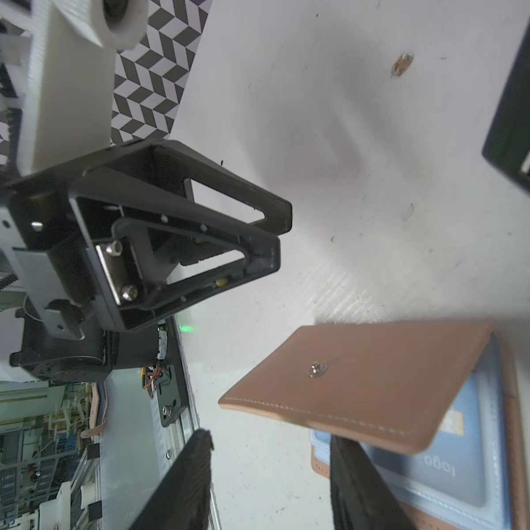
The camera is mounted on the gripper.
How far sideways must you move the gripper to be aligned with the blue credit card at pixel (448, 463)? 85 mm right.
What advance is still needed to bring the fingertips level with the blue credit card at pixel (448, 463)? About 15 mm.
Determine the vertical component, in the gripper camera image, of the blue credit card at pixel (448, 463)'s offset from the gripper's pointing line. 33 mm down.
